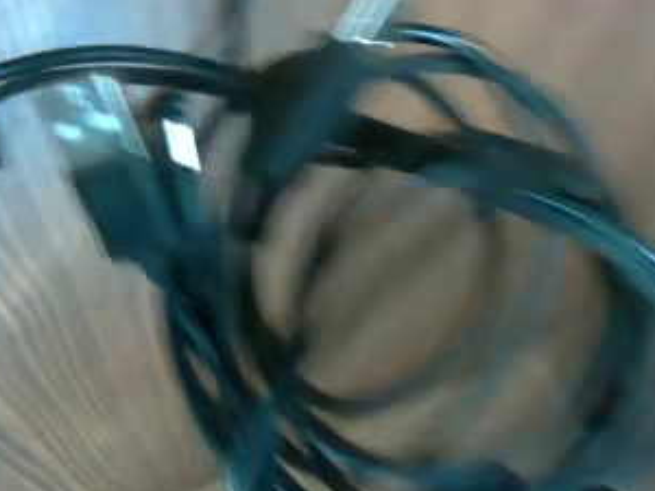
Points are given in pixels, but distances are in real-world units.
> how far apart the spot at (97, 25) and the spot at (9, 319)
19.5 cm
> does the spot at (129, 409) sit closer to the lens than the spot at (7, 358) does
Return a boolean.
false
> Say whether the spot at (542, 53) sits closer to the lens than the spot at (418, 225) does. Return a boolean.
true
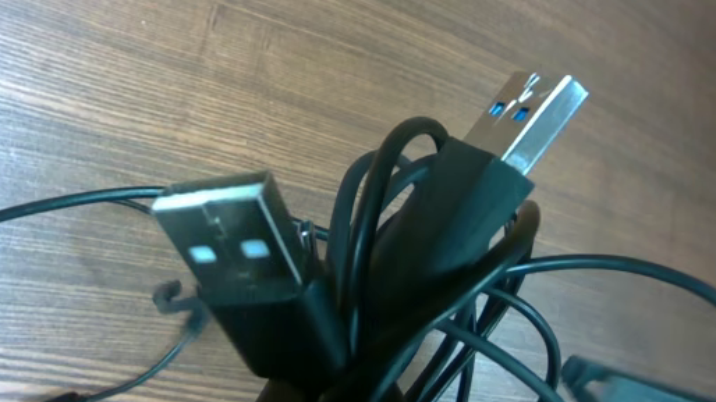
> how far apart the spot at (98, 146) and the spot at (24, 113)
3.9 cm
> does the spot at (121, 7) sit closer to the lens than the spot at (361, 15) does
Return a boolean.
true
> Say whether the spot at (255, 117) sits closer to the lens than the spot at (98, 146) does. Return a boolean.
false
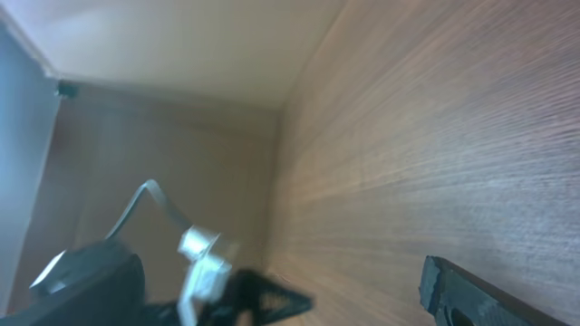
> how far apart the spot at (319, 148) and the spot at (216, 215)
54.7 cm
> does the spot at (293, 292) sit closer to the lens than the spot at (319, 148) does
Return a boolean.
true
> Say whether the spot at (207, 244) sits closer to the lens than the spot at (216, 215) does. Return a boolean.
true
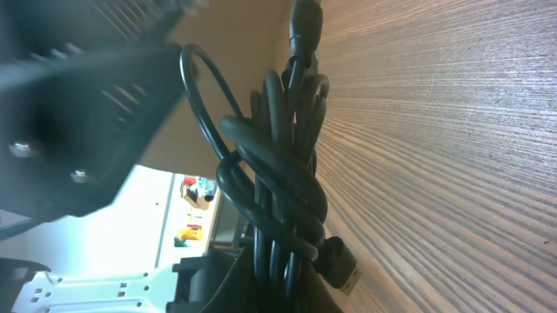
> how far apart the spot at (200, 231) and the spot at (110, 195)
226.7 cm
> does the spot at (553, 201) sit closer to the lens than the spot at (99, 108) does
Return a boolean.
false
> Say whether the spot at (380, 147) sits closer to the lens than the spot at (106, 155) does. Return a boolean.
false
